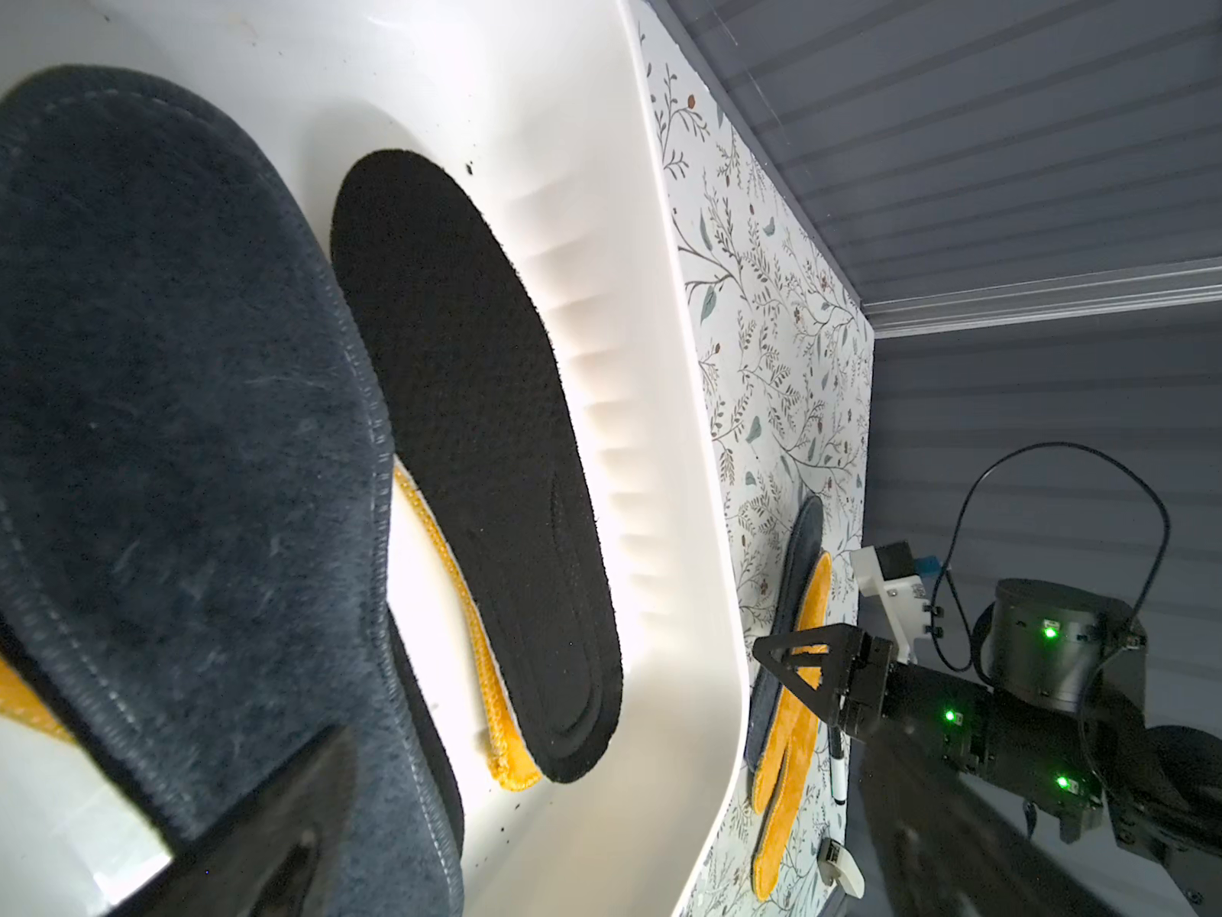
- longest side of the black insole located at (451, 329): 23.3cm
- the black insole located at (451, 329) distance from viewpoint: 17.7cm
